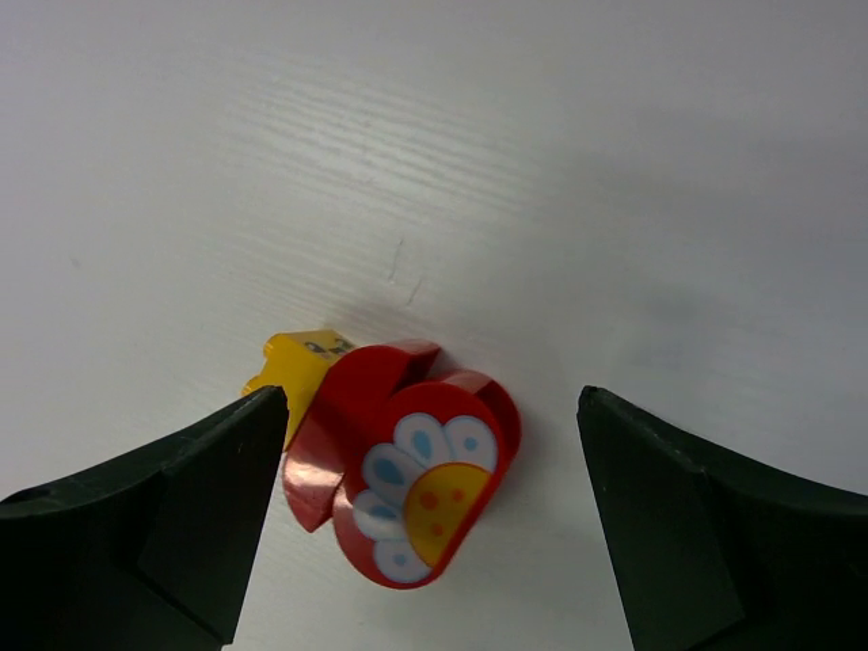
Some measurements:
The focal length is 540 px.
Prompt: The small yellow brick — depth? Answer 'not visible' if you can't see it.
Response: Maybe 16.2cm.

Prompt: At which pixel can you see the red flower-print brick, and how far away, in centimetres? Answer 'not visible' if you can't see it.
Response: x=421, y=495, 15.2cm

